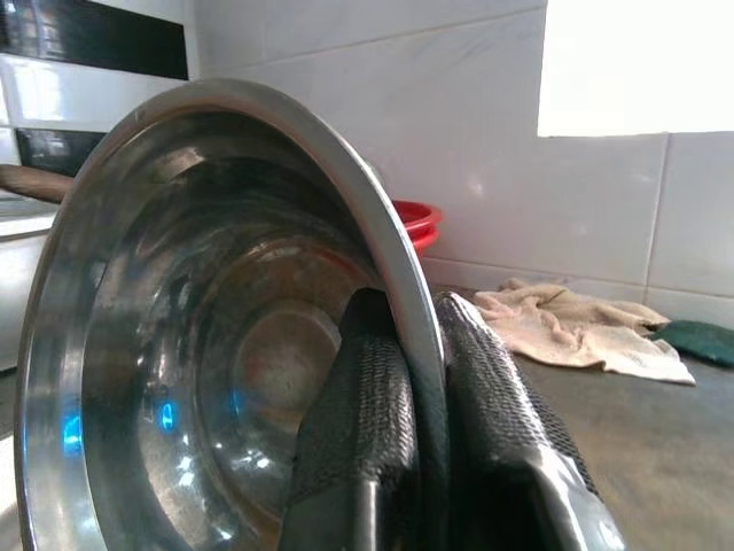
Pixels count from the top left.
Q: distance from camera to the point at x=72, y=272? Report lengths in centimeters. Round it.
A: 15 centimeters.
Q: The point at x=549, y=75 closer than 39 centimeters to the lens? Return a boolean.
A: False
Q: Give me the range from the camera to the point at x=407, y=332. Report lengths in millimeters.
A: 70 millimeters.
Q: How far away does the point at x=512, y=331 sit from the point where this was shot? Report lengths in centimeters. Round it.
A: 46 centimeters.
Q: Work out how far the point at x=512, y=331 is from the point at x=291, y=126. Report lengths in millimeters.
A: 415 millimeters.
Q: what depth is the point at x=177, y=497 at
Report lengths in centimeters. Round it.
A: 15 centimeters.
